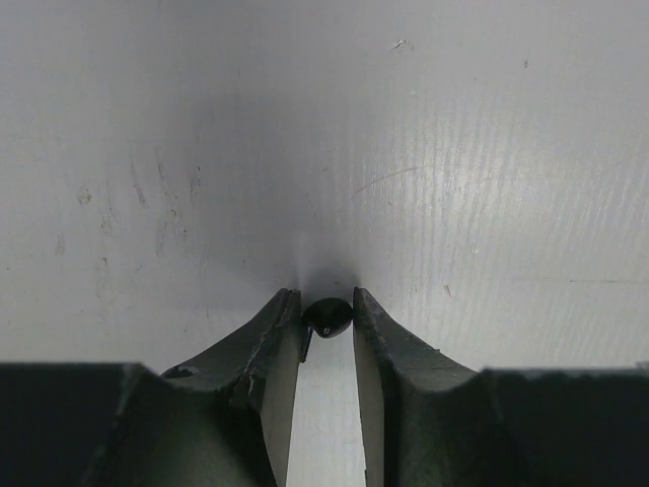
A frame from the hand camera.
the spot at (132,188) depth (centimetres): 13.6
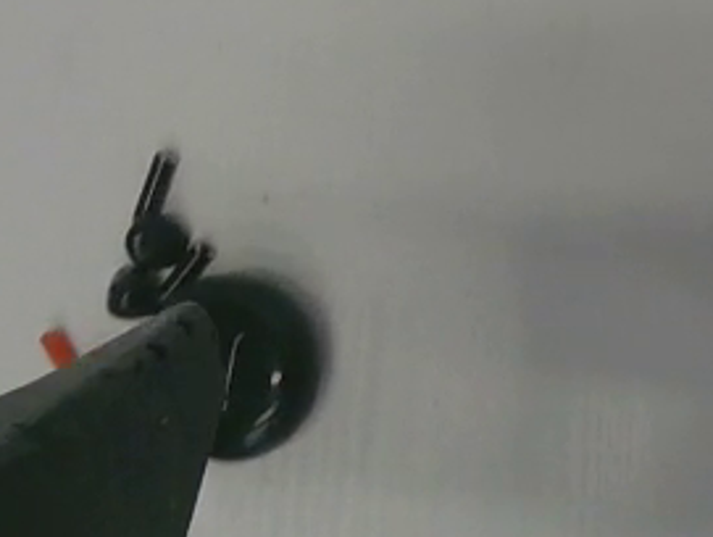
the spot at (88,364) depth (centimetres): 12.6
